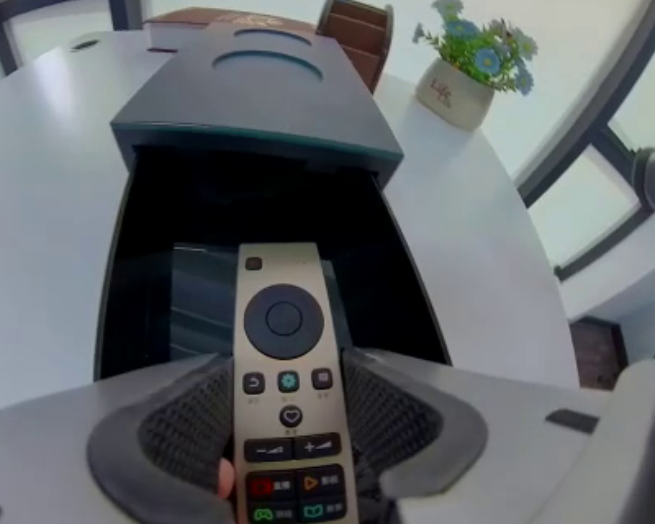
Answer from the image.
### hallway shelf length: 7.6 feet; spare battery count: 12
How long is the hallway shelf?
The hallway shelf is 7.6 feet long.

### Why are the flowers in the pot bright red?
They aren't red; they're mostly blue.

### Does the gap between the lens and the gold remote control located at (289, 390) exceed 52 millimetres? (yes/no)
yes

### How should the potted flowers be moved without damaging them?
Hold the pot by its sides and keep it upright, without squeezing the blooms.

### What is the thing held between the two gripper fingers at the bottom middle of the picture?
It's a gold-coloured remote control with dark buttons.

